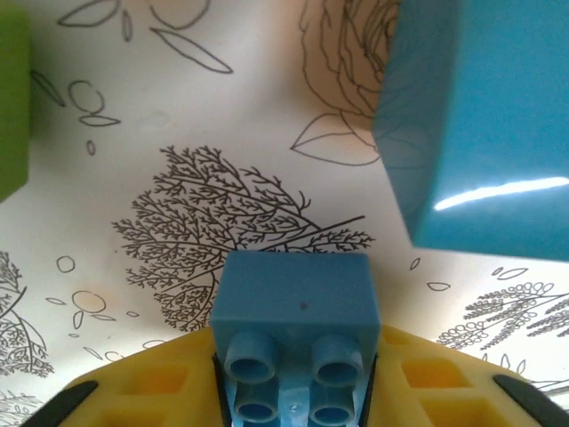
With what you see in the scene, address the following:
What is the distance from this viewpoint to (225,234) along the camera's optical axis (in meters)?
0.076

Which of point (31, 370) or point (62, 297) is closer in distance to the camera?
point (62, 297)

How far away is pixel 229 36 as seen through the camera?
5.3 centimetres

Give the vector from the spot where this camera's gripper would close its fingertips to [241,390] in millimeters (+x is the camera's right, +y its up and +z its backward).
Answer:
(-12, -4, 20)

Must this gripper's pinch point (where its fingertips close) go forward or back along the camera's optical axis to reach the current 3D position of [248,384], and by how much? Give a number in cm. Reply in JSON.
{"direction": "back", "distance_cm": 2.0}

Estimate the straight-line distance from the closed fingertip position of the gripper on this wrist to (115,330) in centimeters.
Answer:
5.2

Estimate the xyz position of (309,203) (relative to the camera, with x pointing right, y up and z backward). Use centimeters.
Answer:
(0.4, 0.2, -7.0)

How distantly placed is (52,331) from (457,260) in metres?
0.113

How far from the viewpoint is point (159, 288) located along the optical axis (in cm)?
8.8

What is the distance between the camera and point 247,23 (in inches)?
2.06

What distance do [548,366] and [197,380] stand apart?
0.097 m

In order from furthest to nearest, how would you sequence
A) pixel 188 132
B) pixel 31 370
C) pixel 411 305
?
1. pixel 31 370
2. pixel 411 305
3. pixel 188 132

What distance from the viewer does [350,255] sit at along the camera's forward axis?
0.252 feet

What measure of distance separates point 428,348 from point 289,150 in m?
0.051

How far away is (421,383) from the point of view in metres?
0.070

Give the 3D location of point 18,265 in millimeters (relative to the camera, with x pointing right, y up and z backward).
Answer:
(-68, -13, -86)

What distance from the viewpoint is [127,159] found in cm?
6.7

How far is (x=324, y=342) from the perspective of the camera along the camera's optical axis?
0.215 ft

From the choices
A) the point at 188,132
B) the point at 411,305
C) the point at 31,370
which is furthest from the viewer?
the point at 31,370

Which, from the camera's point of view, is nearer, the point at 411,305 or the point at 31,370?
the point at 411,305

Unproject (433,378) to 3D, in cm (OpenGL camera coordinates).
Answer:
(3.0, -3.4, -7.0)

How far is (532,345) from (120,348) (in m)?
0.117

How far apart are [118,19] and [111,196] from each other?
3.4cm

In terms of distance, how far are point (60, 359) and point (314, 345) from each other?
0.092m

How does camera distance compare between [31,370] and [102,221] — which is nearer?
[102,221]

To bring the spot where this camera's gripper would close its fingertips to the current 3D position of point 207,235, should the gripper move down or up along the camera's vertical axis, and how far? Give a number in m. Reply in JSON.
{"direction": "up", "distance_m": 0.030}

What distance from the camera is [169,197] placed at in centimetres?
7.2
